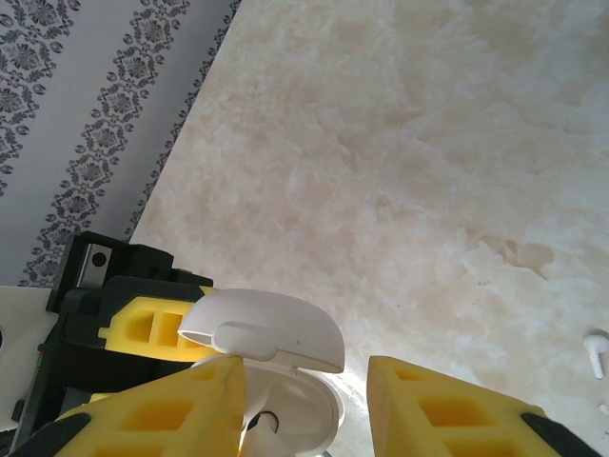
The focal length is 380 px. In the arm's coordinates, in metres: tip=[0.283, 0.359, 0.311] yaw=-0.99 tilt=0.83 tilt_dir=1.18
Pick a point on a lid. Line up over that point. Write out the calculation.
Lid: at (278, 328)
Where the gripper would land: (318, 370)
Gap right in the picture ≈ -0.009 m
Gap up in the picture ≈ 0.010 m
Picture right, in the arm's axes = (cos(yaw), sin(yaw)) = (cos(-0.99), sin(-0.99)) = (0.549, -0.836)
Picture up, in the arm's axes = (-sin(yaw), cos(yaw)) = (0.836, 0.549)
Move = gap right × picture right + gap up × picture up = -0.009 × (0.549, -0.836) + 0.010 × (0.836, 0.549) = (0.003, 0.013) m
Goal = tip + move = (0.283, 0.359) + (0.003, 0.013) = (0.286, 0.372) m
Length of the move = √(0.003² + 0.013²) = 0.013 m
Lined up before the move (within 0.02 m)? 0.013 < 0.02, so yes
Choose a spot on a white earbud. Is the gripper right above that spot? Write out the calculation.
White earbud: at (591, 342)
Where the gripper would land: (318, 370)
Gap right in the picture ≈ 0.086 m
Gap up in the picture ≈ -0.011 m, after correcting for the viewing angle (in raw pixels, the point is above the landing spot)
Picture right, in the arm's axes = (cos(yaw), sin(yaw)) = (cos(-0.99), sin(-0.99)) = (0.549, -0.836)
Picture up, in the arm's axes = (-sin(yaw), cos(yaw)) = (0.836, 0.549)
Move = gap right × picture right + gap up × picture up = 0.086 × (0.549, -0.836) + (-0.011) × (0.836, 0.549) = (0.038, -0.078) m
Goal = tip + move = (0.283, 0.359) + (0.038, -0.078) = (0.321, 0.281) m
Length of the move = √(0.038² + (-0.078)²) = 0.087 m
Lined up (within 0.02 m)? 0.087 ≥ 0.02, so no
